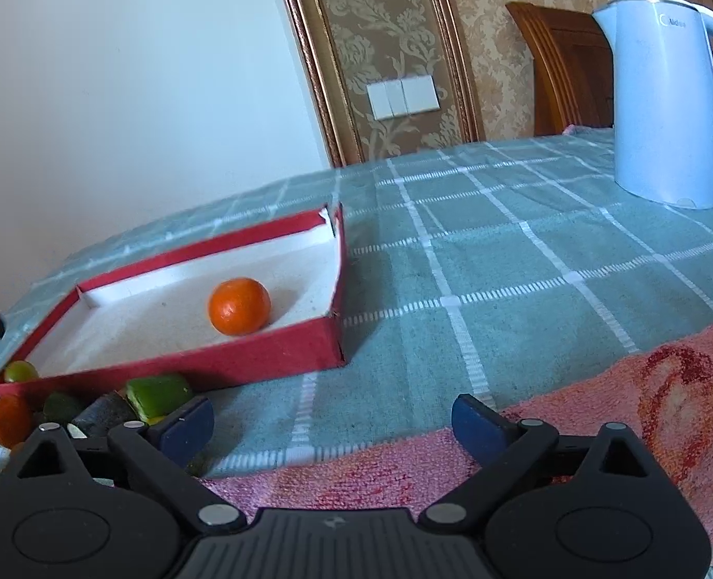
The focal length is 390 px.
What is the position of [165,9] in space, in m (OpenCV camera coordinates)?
(-0.438, -0.682, 0.660)

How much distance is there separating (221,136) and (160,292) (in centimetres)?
62.7

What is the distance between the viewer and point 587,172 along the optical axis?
1.352 feet

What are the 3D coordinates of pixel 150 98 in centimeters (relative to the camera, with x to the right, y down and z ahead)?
(-47.8, -46.3, 74.7)

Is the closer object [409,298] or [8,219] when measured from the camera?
[409,298]

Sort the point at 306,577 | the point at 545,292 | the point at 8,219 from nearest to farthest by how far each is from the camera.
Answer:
the point at 306,577, the point at 545,292, the point at 8,219

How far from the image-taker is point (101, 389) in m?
0.202

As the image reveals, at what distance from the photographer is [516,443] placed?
79mm

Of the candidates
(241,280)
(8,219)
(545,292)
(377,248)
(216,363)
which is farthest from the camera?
(8,219)

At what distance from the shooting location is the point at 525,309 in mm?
216

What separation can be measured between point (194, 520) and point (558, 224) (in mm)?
338

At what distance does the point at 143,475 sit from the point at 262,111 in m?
0.925

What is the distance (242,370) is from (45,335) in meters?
0.268

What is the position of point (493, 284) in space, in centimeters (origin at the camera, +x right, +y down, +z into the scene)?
(9.1, -0.4, 24.7)

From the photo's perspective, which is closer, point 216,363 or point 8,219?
point 216,363

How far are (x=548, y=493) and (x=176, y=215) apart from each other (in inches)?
29.18

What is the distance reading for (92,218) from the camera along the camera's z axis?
0.812 meters

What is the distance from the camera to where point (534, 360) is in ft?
0.588

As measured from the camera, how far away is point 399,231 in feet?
1.165

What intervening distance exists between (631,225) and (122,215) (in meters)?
1.011

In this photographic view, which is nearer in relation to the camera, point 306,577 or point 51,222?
point 306,577

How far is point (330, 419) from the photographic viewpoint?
17.6 cm

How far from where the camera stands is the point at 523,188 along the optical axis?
398 millimetres
